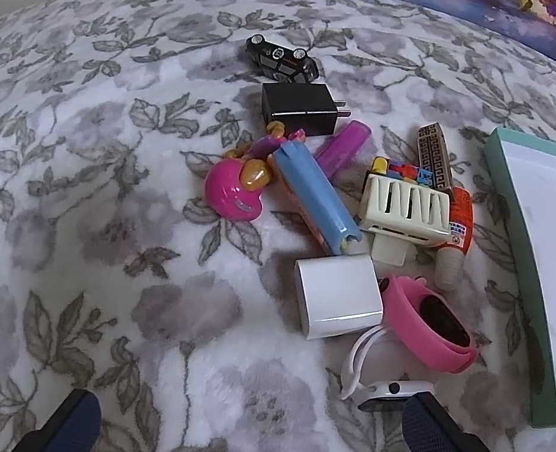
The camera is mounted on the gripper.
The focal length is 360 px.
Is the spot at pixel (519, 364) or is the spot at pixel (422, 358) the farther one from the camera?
spot at pixel (519, 364)
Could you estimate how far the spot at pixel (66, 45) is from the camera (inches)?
14.8
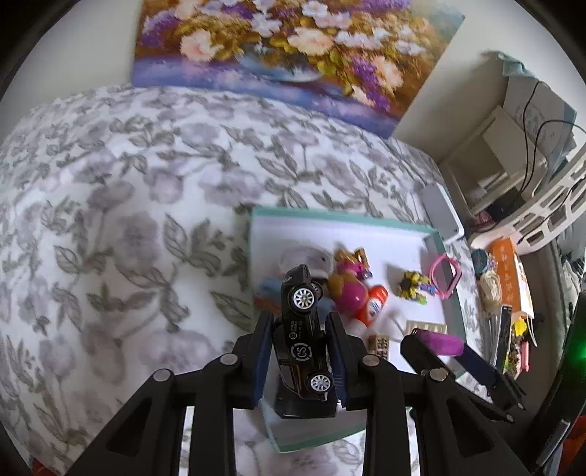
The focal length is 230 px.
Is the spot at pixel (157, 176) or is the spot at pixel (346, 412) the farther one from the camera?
spot at pixel (157, 176)
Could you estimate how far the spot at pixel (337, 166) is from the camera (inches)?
12.9
